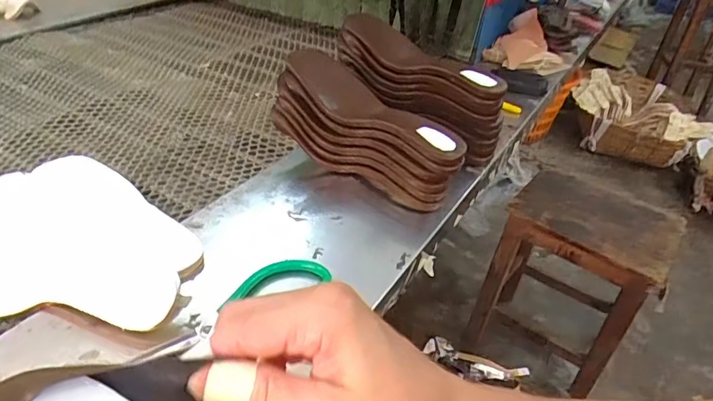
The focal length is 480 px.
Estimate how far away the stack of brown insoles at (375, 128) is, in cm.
59.0
